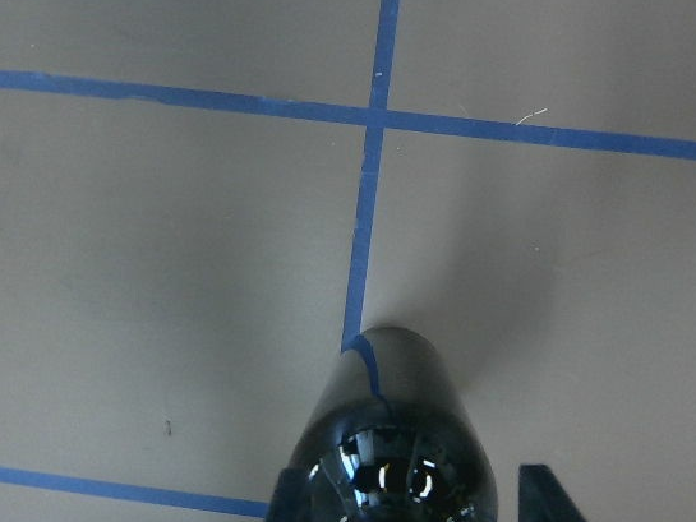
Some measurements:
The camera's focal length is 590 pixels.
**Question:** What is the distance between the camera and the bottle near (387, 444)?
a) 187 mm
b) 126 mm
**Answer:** a)

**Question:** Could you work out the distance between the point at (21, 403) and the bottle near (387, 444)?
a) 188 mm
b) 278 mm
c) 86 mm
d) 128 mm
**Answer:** b)

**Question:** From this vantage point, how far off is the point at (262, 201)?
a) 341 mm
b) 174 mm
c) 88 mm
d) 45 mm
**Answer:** a)

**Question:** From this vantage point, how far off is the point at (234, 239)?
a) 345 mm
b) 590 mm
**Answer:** a)

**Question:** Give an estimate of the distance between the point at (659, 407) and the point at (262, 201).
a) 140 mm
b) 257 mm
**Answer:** b)

